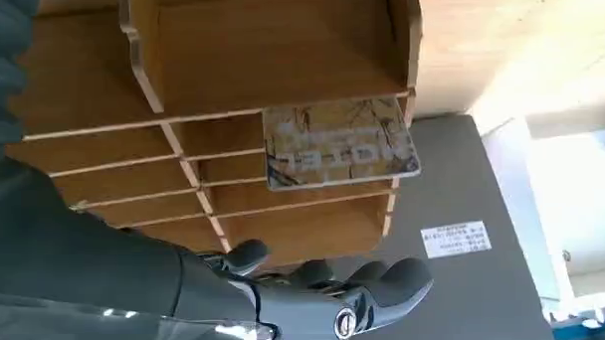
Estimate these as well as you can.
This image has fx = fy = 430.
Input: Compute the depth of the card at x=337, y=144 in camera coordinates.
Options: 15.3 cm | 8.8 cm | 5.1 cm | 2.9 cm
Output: 15.3 cm
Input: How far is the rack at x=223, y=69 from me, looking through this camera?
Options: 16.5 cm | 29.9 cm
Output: 16.5 cm
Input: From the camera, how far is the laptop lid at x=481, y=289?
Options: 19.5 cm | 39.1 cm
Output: 39.1 cm
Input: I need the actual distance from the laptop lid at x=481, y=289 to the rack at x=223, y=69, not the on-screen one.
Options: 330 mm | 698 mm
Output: 330 mm
